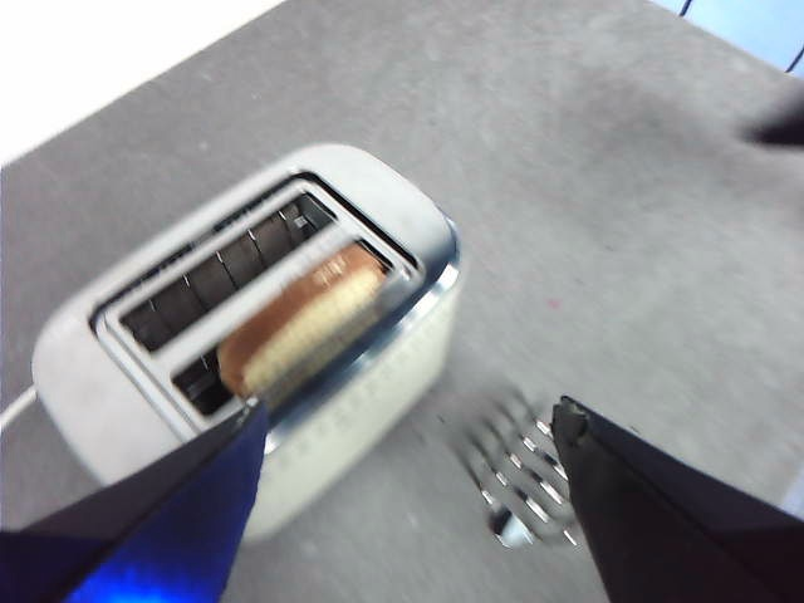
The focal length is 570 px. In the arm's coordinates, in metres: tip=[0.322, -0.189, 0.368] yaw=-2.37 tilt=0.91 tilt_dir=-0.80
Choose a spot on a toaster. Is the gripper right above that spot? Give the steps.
Toaster: pixel (378, 364)
Spot straight below the gripper: (418, 583)
Error right in the picture ≈ -0.021 m
Error up in the picture ≈ 0.099 m
Picture right, in the arm's axes = (cos(yaw), sin(yaw)) = (cos(-2.37), sin(-2.37)) = (-0.717, -0.697)
Picture up, in the arm's axes = (-sin(yaw), cos(yaw)) = (0.697, -0.717)
Move = error right × picture right + error up × picture up = -0.021 × (-0.717, -0.697) + 0.099 × (0.697, -0.717) = (0.084, -0.056) m
Target = tip + move = (0.322, -0.189) + (0.084, -0.056) = (0.406, -0.245) m
Distance to move = √(0.084² + (-0.056)²) = 0.101 m
Lined up (within 0.02 m)? 0.101 ≥ 0.02, so no
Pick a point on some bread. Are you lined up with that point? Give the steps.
Bread: pixel (303, 329)
Spot straight below the gripper: (418, 583)
Error right in the picture ≈ -0.059 m
Error up in the picture ≈ 0.100 m
Picture right, in the arm's axes = (cos(yaw), sin(yaw)) = (cos(-2.37), sin(-2.37)) = (-0.717, -0.697)
Picture up, in the arm's axes = (-sin(yaw), cos(yaw)) = (0.697, -0.717)
Move = error right × picture right + error up × picture up = -0.059 × (-0.717, -0.697) + 0.100 × (0.697, -0.717) = (0.112, -0.031) m
Target = tip + move = (0.322, -0.189) + (0.112, -0.031) = (0.434, -0.220) m
Distance to move = √(0.112² + (-0.031)²) = 0.116 m
Lined up (within 0.02 m)? 0.116 ≥ 0.02, so no
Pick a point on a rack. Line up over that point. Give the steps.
Rack: pixel (521, 478)
Spot straight below the gripper: (418, 583)
Error right in the picture ≈ 0.087 m
Error up in the picture ≈ 0.076 m
Picture right, in the arm's axes = (cos(yaw), sin(yaw)) = (cos(-2.37), sin(-2.37)) = (-0.717, -0.697)
Picture up, in the arm's axes = (-sin(yaw), cos(yaw)) = (0.697, -0.717)
Move = error right × picture right + error up × picture up = 0.087 × (-0.717, -0.697) + 0.076 × (0.697, -0.717) = (-0.009, -0.115) m
Target = tip + move = (0.322, -0.189) + (-0.009, -0.115) = (0.313, -0.304) m
Distance to move = √((-0.009)² + (-0.115)²) = 0.115 m
Lined up already (within 0.02 m)? 0.115 ≥ 0.02, so no
